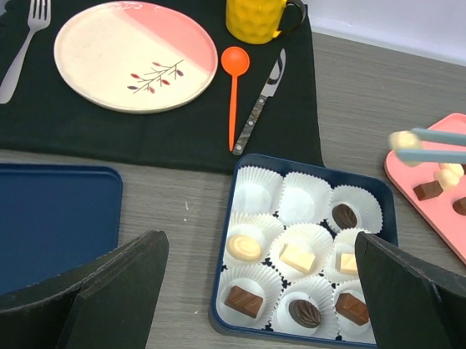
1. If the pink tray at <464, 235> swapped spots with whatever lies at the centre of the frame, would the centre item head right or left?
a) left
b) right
b
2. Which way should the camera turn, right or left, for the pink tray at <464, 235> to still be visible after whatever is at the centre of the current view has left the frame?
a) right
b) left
a
